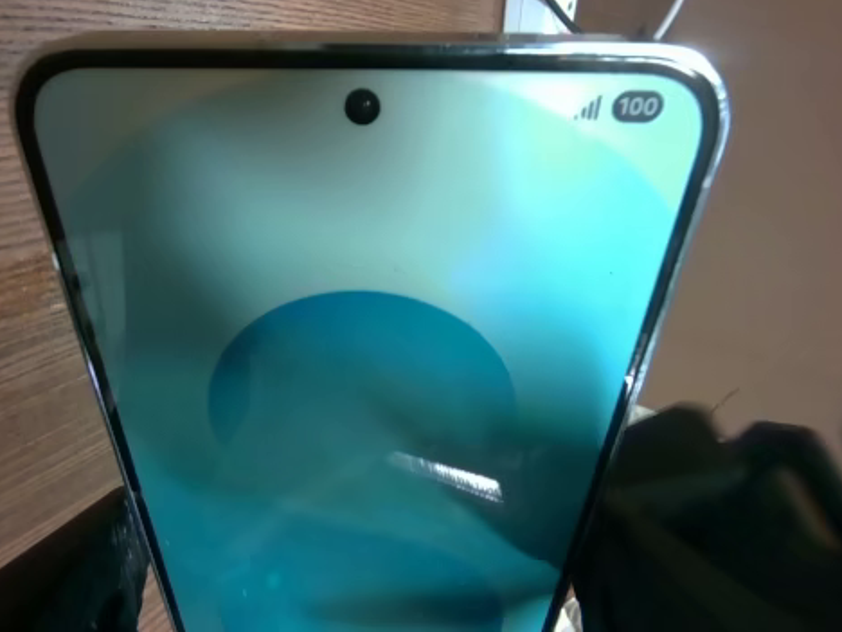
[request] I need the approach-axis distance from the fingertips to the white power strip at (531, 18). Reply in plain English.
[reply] Close to 0.275 m.
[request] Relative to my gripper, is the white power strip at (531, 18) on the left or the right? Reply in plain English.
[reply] I'd say right.
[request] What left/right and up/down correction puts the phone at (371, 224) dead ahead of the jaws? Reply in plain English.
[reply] Move the gripper 0.002 m to the right and 0.052 m up.
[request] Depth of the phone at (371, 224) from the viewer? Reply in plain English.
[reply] It's 0.066 m away.
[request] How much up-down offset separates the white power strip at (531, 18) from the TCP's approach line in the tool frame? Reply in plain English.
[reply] Roughly 0.075 m up.
